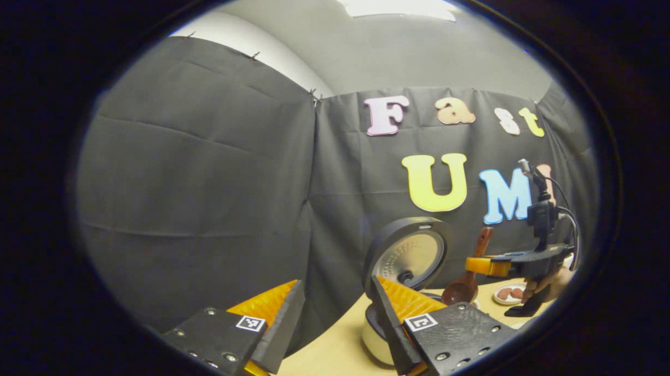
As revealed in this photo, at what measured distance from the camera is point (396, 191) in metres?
0.843

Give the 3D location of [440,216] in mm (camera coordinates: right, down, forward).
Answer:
(520, 157, 735)

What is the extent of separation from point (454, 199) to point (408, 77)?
243.8 centimetres

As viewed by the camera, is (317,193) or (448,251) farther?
(317,193)

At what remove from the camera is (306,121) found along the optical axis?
110.6 centimetres

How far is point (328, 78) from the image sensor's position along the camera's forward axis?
2370 millimetres

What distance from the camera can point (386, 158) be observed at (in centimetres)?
91.2

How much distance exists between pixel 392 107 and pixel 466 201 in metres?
0.788

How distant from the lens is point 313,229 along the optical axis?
944 mm

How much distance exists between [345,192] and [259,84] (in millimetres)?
863

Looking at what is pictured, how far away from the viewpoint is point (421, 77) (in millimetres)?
1902

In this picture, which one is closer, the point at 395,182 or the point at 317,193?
the point at 395,182

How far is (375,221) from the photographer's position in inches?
33.31

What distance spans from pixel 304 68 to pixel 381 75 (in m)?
1.168

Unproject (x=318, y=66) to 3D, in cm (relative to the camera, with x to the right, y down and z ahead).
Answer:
(-25.4, -210.9, 204.2)

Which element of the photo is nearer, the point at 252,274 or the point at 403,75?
the point at 252,274

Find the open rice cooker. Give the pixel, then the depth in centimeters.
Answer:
(406,256), 36.6 centimeters

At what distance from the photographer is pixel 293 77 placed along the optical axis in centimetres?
163.9

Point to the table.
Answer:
(330, 354)
